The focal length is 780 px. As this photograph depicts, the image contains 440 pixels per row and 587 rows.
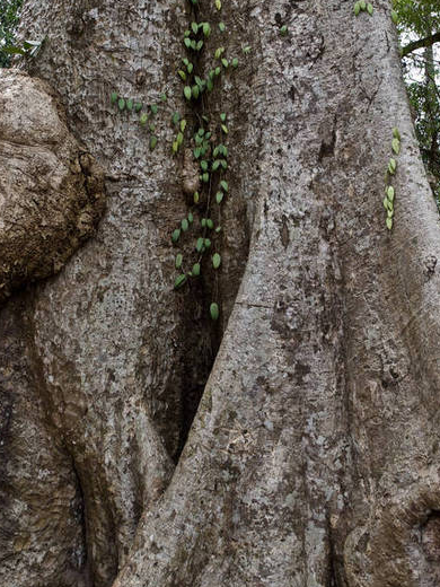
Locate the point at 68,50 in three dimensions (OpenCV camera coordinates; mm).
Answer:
(-607, -979, 3241)

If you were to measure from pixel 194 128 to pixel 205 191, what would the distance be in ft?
0.93

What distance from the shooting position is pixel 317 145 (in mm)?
2989

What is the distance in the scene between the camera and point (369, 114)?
2920mm

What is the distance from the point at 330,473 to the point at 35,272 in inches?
51.7

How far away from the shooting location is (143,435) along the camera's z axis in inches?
113

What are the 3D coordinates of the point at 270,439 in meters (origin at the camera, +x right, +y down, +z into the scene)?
(0.17, 0.50, 2.68)

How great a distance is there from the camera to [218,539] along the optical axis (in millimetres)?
2592

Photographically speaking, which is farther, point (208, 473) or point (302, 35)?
point (302, 35)

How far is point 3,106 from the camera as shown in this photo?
3042 millimetres

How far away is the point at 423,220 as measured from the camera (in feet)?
8.93

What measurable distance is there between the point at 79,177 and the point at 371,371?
1322mm

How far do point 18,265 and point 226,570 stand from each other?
1.31m

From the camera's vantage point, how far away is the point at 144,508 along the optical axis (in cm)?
265

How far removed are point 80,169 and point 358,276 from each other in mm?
1136

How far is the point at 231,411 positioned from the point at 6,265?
0.98 m

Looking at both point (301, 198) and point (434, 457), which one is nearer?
point (434, 457)

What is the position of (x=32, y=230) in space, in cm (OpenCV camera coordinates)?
(-68, -23, 290)

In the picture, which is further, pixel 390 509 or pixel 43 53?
pixel 43 53

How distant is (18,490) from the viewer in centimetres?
295

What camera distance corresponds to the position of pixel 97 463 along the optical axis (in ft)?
9.36
